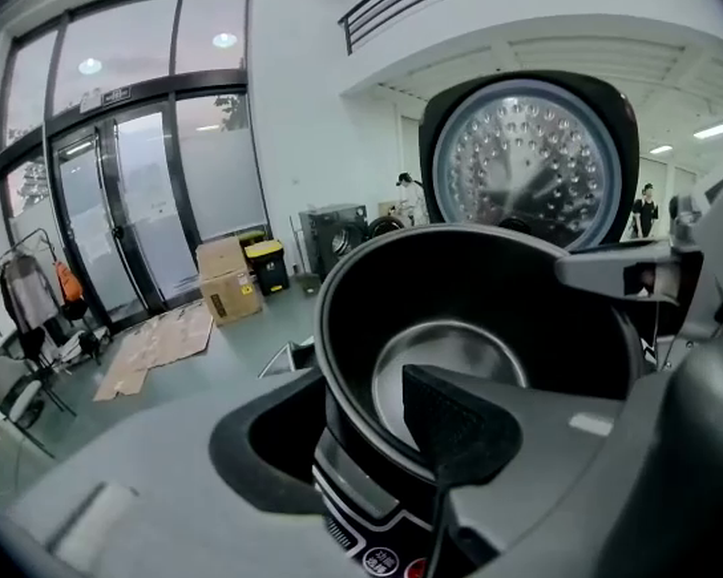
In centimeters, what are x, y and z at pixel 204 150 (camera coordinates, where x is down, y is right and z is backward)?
(-154.3, -181.3, -162.0)

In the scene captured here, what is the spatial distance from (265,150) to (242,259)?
127.3cm

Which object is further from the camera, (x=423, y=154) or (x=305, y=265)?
(x=305, y=265)

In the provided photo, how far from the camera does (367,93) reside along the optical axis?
7.094ft

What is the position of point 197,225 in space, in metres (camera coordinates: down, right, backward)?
(-0.724, -1.955, -1.915)

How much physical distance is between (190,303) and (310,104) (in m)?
2.911

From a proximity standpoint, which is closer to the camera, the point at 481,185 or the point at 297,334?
the point at 481,185

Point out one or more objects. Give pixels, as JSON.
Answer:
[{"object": "pot", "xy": [471, 320]}]

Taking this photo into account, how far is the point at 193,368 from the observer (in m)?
1.274

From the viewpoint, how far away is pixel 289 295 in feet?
7.181

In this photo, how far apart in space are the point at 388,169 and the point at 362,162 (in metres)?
0.547

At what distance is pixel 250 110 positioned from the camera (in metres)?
1.667

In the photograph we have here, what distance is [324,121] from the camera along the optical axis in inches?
80.98

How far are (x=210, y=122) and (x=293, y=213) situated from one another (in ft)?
4.983

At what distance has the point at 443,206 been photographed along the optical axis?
10.62 inches

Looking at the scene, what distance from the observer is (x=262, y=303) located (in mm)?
2064

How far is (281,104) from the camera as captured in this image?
167.6cm
